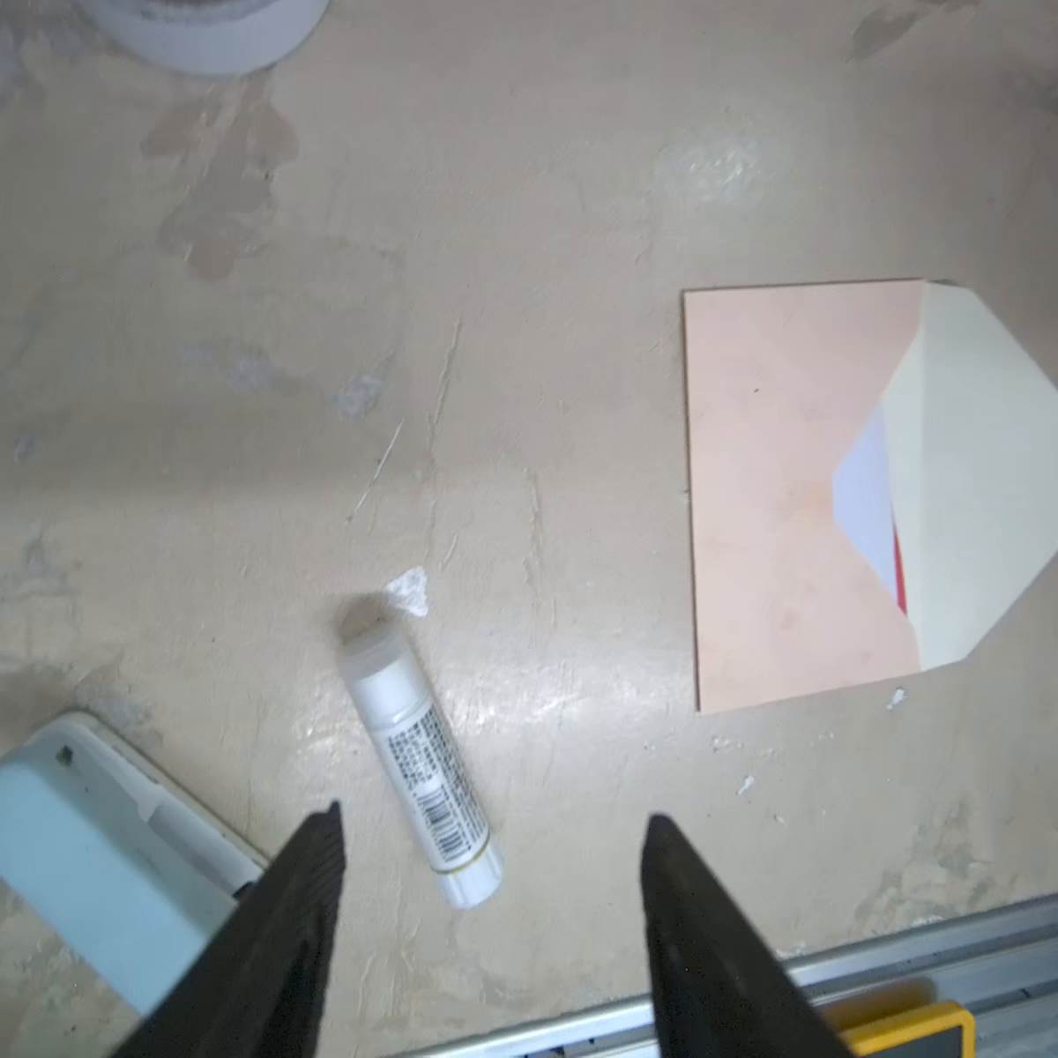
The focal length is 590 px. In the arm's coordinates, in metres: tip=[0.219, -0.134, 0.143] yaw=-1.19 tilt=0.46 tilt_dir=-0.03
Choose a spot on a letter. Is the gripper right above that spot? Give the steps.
Letter: at (861, 494)
Going straight down, the gripper lands at: (415, 639)
Error right in the picture ≈ 0.190 m
Error up in the picture ≈ 0.049 m
Picture right, in the arm's axes = (cos(yaw), sin(yaw)) = (cos(-1.19), sin(-1.19)) = (0.372, -0.928)
Picture up, in the arm's axes = (-sin(yaw), cos(yaw)) = (0.928, 0.372)
Move = error right × picture right + error up × picture up = 0.190 × (0.372, -0.928) + 0.049 × (0.928, 0.372) = (0.116, -0.158) m
New position = tip + move = (0.219, -0.134) + (0.116, -0.158) = (0.335, -0.292) m
Length of the move = √(0.116² + (-0.158)²) = 0.196 m
Lined up (within 0.02 m)? 0.196 ≥ 0.02, so no
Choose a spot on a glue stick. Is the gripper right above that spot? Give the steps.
Glue stick: at (423, 761)
Going straight down, the gripper lands at: (415, 639)
Error right in the picture ≈ 0.001 m
Error up in the picture ≈ -0.034 m
Picture right, in the arm's axes = (cos(yaw), sin(yaw)) = (cos(-1.19), sin(-1.19)) = (0.372, -0.928)
Picture up, in the arm's axes = (-sin(yaw), cos(yaw)) = (0.928, 0.372)
Move = error right × picture right + error up × picture up = 0.001 × (0.372, -0.928) + (-0.034) × (0.928, 0.372) = (-0.031, -0.014) m
New position = tip + move = (0.219, -0.134) + (-0.031, -0.014) = (0.188, -0.148) m
Length of the move = √((-0.031)² + (-0.014)²) = 0.034 m
Lined up (within 0.02 m)? 0.034 ≥ 0.02, so no
